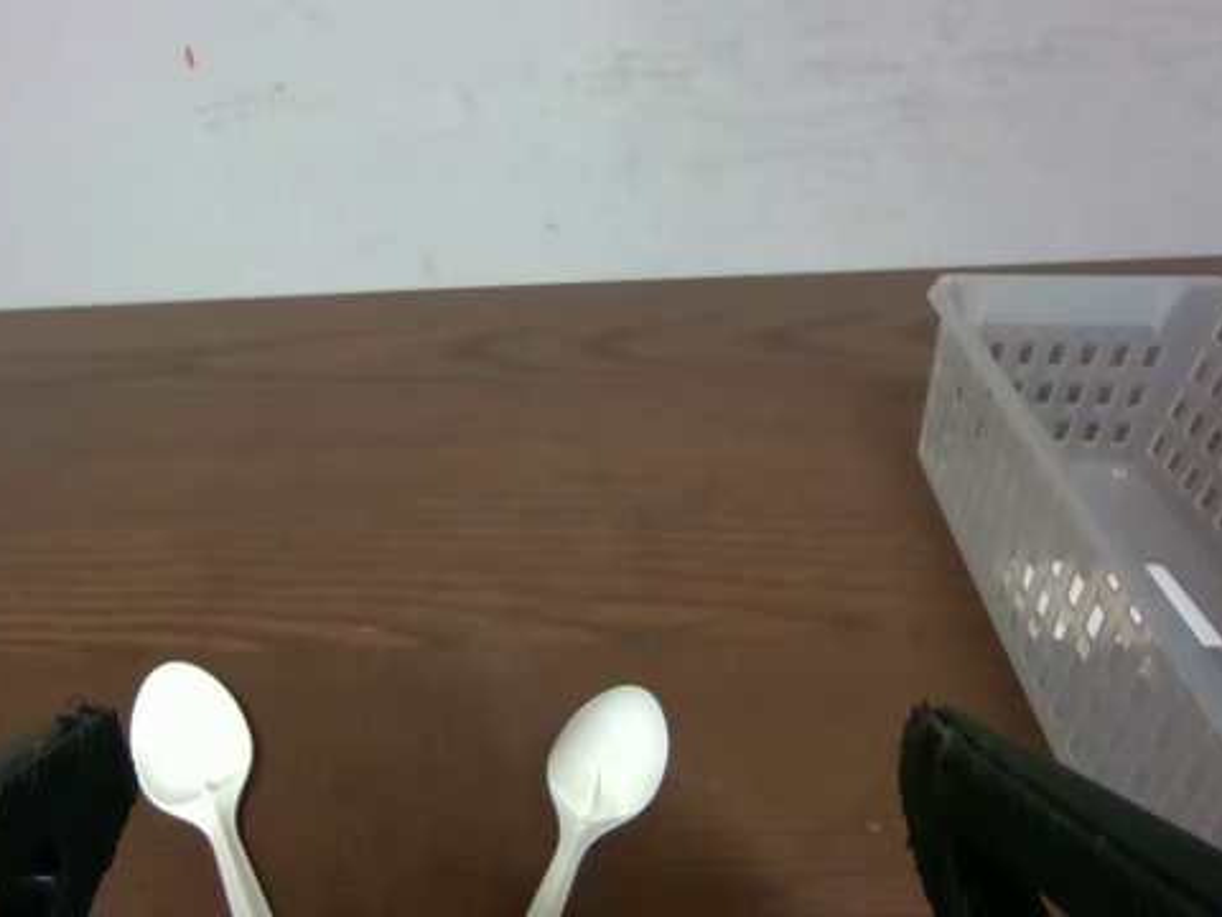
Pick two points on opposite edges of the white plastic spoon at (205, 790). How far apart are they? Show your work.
True size ~ 3.0 cm
Endpoints: (149, 797), (243, 786)
Apparent size = sqrt((243 - 149)**2 + (797 - 786)**2) = 95 px
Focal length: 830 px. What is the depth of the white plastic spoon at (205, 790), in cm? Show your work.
Distance from the camera = focal length * true size / apparent size = 830 * 3.0 / 95 = 26.2 cm
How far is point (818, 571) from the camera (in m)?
0.352
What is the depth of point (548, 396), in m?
0.479
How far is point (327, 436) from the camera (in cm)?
45.4
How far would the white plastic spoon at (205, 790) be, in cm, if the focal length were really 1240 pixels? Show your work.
Distance from the camera = focal length * true size / apparent size = 1240 * 3.0 / 95 = 39.2 cm
